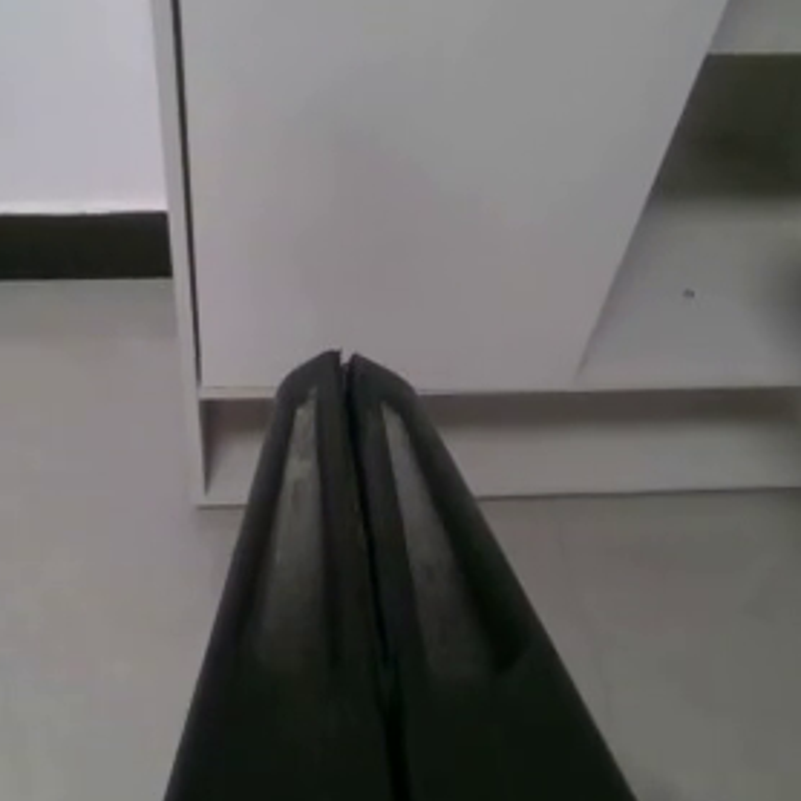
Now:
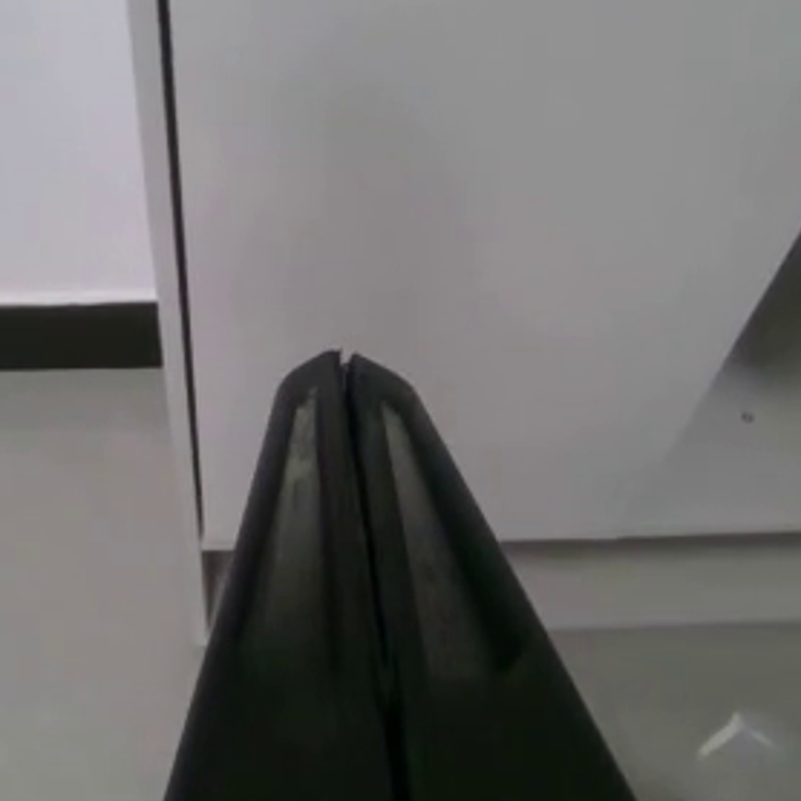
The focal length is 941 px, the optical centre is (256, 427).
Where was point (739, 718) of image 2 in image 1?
[684, 566]
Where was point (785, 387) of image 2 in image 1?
[719, 266]
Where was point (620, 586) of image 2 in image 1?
[578, 454]
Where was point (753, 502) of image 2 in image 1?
[688, 359]
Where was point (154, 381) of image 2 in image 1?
[163, 289]
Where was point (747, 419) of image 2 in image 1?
[689, 295]
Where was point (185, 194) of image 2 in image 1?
[191, 34]
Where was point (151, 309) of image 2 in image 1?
[160, 225]
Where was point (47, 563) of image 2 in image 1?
[63, 439]
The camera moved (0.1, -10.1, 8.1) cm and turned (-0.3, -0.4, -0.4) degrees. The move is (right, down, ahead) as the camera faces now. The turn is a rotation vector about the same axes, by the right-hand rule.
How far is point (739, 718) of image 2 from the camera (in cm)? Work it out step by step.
Same point in image 1: (684, 566)
Lens distortion: too large to triangulate
Depth by eye ≈ 67.6 cm
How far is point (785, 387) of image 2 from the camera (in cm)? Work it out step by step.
Same point in image 1: (719, 266)
Lens distortion: too large to triangulate
Depth by eye ≈ 65.3 cm
